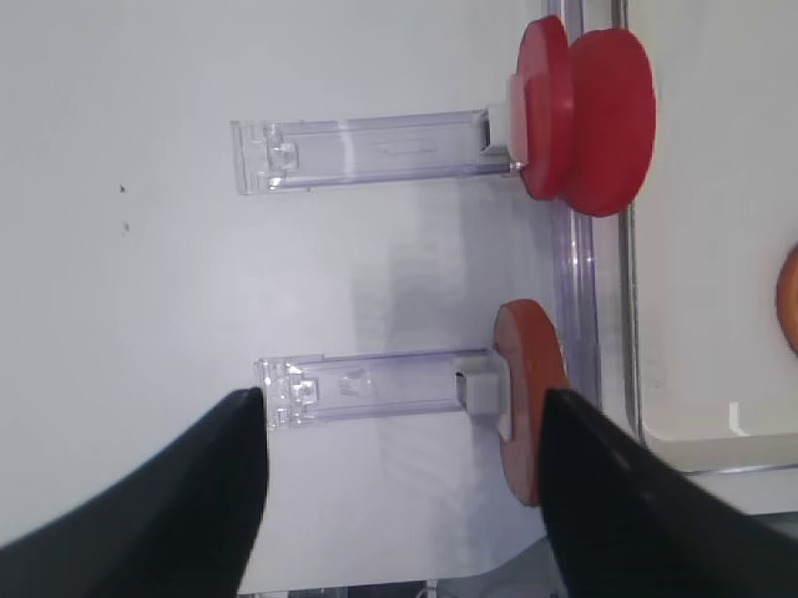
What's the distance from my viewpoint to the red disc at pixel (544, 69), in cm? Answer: 26.4
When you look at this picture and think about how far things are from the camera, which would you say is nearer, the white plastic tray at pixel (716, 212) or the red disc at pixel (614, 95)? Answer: red disc
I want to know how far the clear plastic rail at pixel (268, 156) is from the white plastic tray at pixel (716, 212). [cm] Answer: 24.7
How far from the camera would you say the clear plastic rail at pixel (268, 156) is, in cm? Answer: 32.9
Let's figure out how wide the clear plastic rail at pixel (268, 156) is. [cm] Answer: 3.4
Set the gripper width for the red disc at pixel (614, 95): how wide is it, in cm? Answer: 3.4
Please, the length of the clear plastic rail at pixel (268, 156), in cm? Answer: 13.7
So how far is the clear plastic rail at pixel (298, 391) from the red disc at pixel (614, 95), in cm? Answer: 21.7
